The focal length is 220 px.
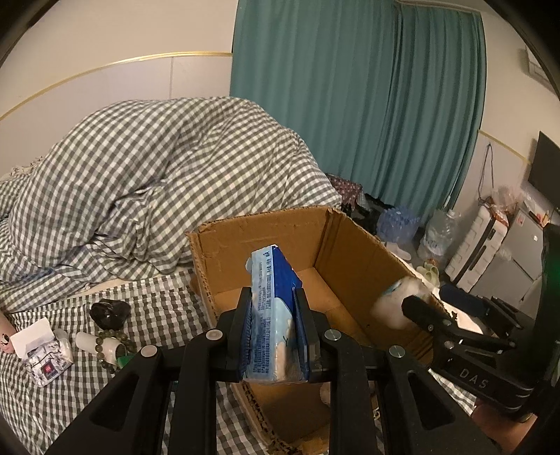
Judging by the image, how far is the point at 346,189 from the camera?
5.978ft

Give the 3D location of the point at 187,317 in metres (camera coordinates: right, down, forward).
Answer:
(-0.140, 0.128, 0.323)

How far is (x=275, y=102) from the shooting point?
1194 millimetres

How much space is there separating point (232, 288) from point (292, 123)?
1.359m

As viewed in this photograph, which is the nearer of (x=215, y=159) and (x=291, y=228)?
(x=291, y=228)

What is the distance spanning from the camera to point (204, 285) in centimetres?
20.1

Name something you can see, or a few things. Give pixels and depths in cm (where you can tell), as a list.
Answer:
- bead bracelet (102, 345)
- small silver packet (46, 361)
- toy (394, 303)
- blue tissue pack (273, 270): 11.3 cm
- bunched checked duvet (158, 175): 33.8 cm
- open cardboard box (259, 238): 31.8 cm

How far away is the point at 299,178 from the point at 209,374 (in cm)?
44.2

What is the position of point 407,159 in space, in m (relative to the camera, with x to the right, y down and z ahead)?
(1.341, -0.795, 1.710)

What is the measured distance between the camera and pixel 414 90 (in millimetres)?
1314

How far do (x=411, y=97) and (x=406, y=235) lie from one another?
52.08 inches

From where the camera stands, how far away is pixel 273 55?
0.972 m

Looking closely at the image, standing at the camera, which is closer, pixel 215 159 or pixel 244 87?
pixel 215 159

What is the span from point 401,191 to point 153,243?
2.240 meters

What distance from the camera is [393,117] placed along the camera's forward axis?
5.250 feet

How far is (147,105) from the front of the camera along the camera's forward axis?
313mm

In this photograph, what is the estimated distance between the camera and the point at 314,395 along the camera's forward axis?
23.3 centimetres

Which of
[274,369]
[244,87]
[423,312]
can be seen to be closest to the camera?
[274,369]
